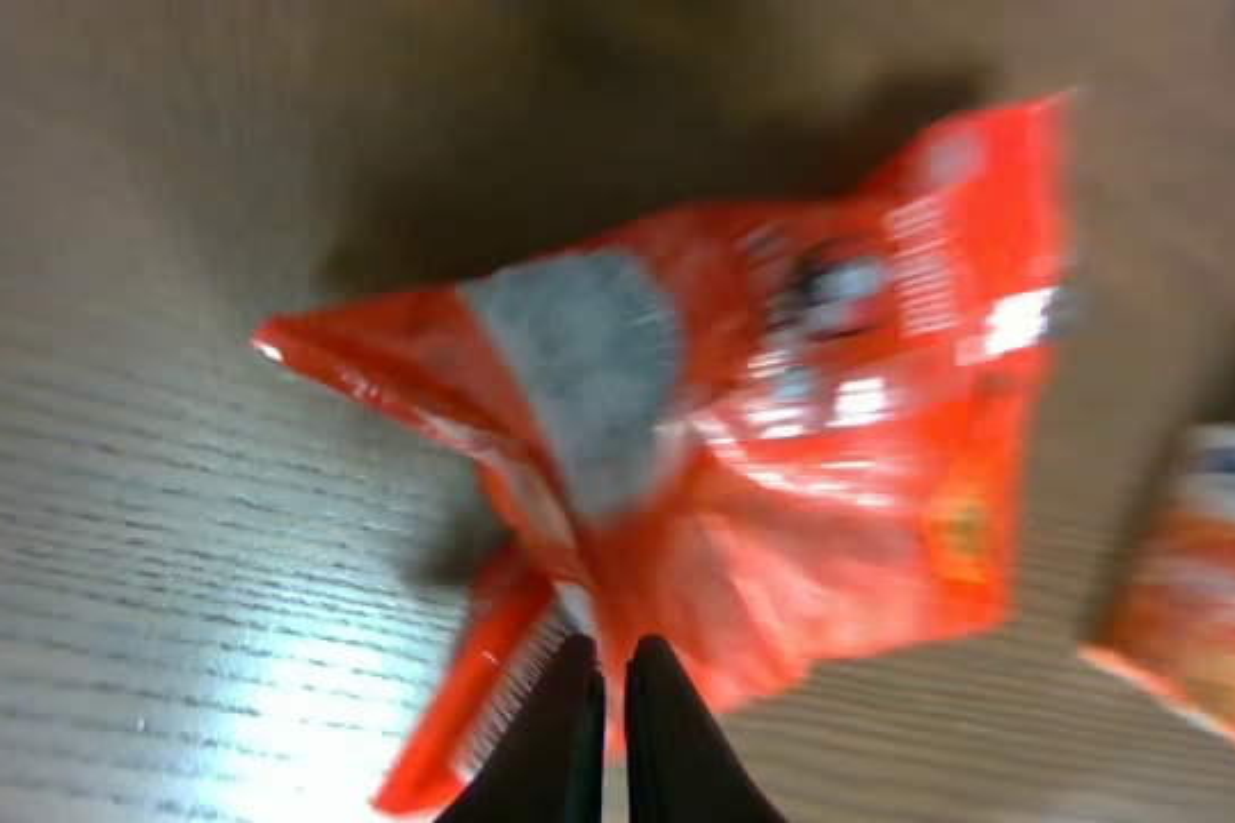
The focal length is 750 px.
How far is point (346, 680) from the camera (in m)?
0.152
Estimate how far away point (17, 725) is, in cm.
13.7
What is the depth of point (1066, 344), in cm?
18.6
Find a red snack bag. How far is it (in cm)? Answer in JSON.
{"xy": [1220, 632], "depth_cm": 17.6}
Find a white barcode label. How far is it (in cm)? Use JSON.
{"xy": [572, 309], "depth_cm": 13.2}
